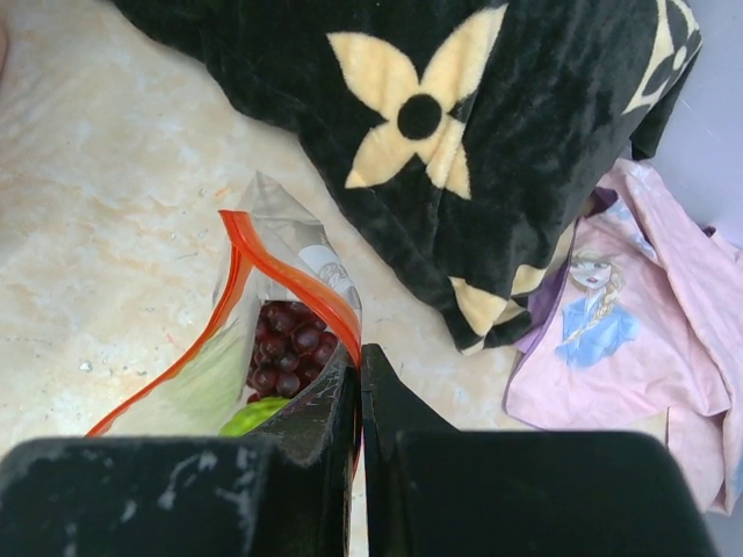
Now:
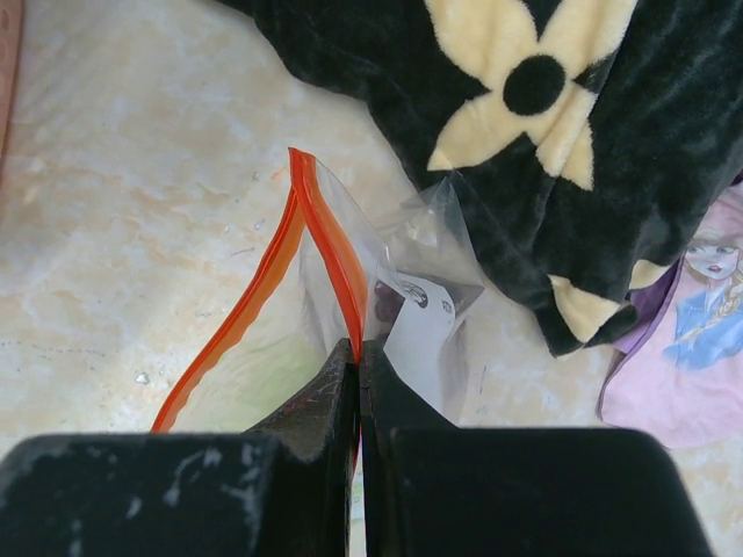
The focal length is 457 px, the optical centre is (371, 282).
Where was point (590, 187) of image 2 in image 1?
[468, 197]
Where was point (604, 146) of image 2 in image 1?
[476, 165]
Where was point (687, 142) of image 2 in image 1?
[536, 162]
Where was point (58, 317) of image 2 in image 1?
[10, 308]
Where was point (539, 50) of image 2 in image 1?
[420, 90]
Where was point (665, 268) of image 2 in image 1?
[543, 271]
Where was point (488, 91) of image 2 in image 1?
[386, 120]
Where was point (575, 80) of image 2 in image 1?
[448, 113]
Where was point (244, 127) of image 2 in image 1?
[193, 151]
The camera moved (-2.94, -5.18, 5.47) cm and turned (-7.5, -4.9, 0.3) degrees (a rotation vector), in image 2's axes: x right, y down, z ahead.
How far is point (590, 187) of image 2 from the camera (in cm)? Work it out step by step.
In image 1: (468, 197)
Lens distortion: small
With the camera's turn undone = (468, 197) rotated by (7.5, 4.9, -0.3) degrees = (513, 130)
Disparity in x = 513 - 590 = -77 px
Pixels from centre = 513 - 371 = 142 px
Depth = (focal length * move right - pixels from centre * move ahead) / disparity = (457 * (-2.94) - 142 * 5.47) / (-77) = (-1343.58 - 776.74) / (-77) = -2120.32 / (-77) = 27.5 cm
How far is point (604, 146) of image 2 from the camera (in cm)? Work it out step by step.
In image 1: (476, 165)
Lens distortion: small
With the camera's turn undone = (476, 165) rotated by (7.5, 4.9, -0.3) degrees = (523, 94)
Disparity in x = 523 - 604 = -81 px
Pixels from centre = 523 - 371 = 152 px
Depth = (focal length * move right - pixels from centre * move ahead) / disparity = (457 * (-2.94) - 152 * 5.47) / (-81) = (-1343.58 - 831.44) / (-81) = -2175.02 / (-81) = 26.9 cm
